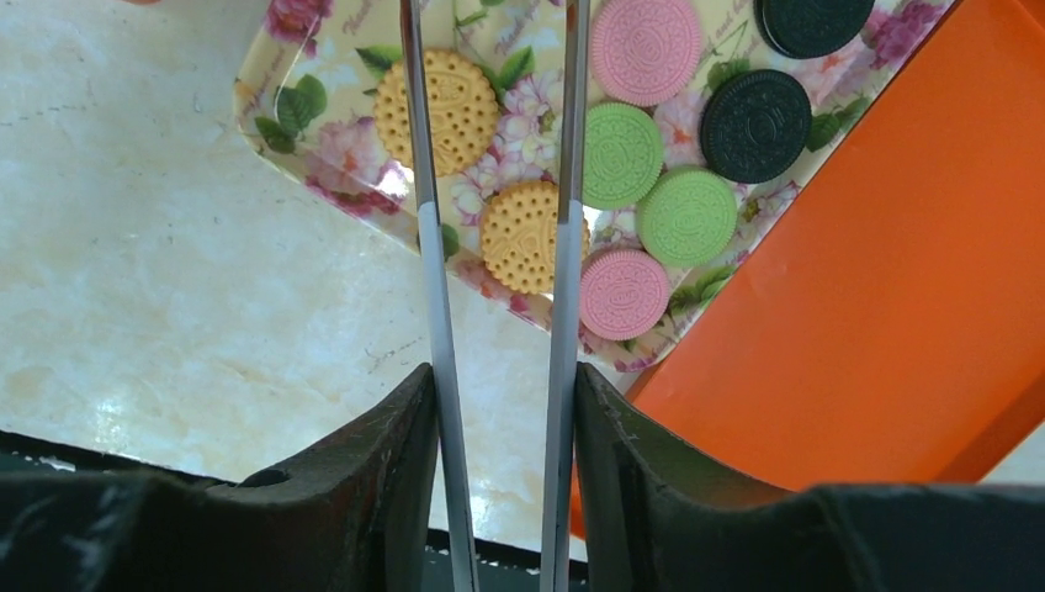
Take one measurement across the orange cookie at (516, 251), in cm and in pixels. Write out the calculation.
Real size ≈ 4.6 cm
Edge pixels: (515, 290), (520, 184)
Size in pixels = √((520 − 515)² + (290 − 184)²) = 106 px
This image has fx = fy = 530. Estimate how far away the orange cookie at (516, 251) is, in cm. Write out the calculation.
Depth = focal length × real size ÷ size in pixels = 530 × 4.6 ÷ 106 = 23.0 cm
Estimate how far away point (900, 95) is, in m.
0.235
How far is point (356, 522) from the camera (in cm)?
6.1
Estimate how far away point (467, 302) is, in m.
0.251
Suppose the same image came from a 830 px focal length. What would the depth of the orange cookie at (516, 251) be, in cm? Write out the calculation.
Depth = focal length × real size ÷ size in pixels = 830 × 4.6 ÷ 106 = 36.0 cm
